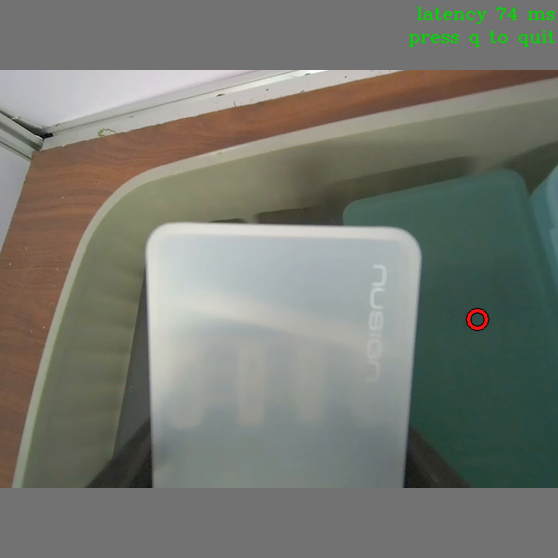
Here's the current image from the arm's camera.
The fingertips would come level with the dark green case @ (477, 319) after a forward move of 2.3 centimetres.
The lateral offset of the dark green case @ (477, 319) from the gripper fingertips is 8.0 centimetres right.
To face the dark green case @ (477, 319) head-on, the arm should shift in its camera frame up.
